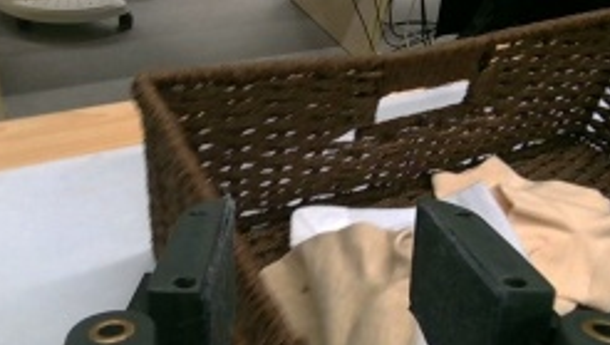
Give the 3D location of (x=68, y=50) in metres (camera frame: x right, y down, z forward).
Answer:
(-0.786, -0.403, 1.764)

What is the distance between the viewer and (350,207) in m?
0.38

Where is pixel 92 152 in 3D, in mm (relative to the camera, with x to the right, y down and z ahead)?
(-165, -15, 411)

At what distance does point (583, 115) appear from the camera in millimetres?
463

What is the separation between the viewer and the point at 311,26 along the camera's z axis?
2091 mm

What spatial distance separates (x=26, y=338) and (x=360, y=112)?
23.6cm

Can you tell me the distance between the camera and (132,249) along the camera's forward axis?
337mm

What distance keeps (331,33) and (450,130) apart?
1.70 m

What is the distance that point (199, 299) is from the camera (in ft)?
0.24

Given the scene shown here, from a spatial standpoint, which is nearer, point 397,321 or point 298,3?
point 397,321

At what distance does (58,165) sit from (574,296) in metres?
0.36

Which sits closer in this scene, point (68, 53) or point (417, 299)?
point (417, 299)

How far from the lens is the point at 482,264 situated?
0.265 feet

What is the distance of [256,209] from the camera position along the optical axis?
1.158ft

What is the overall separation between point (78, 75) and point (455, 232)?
174.4 centimetres

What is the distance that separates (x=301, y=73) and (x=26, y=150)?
0.820 feet

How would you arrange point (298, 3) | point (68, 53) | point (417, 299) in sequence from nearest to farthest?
point (417, 299) < point (68, 53) < point (298, 3)

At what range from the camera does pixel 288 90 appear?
0.31 meters

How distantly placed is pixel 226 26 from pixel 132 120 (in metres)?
1.63

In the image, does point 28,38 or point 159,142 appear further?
point 28,38

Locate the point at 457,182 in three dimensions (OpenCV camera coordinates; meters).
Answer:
(0.110, 0.008, 0.401)

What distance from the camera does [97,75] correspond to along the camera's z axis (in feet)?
5.44

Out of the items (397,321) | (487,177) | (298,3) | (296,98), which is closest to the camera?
(397,321)
